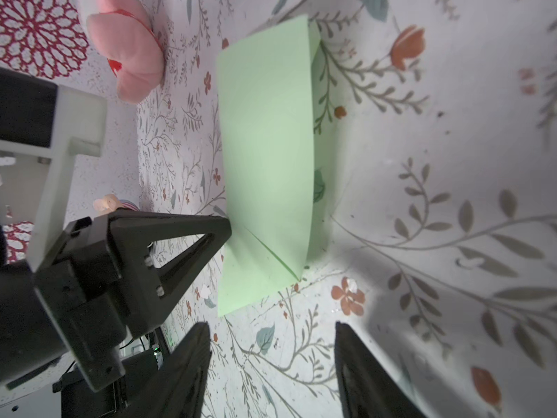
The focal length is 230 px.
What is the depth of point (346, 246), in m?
0.10
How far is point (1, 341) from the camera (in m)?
0.11
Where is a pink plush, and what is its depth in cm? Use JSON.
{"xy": [124, 39], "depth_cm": 26.0}
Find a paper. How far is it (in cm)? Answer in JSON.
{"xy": [263, 67], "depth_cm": 14.0}
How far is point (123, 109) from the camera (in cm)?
55.2
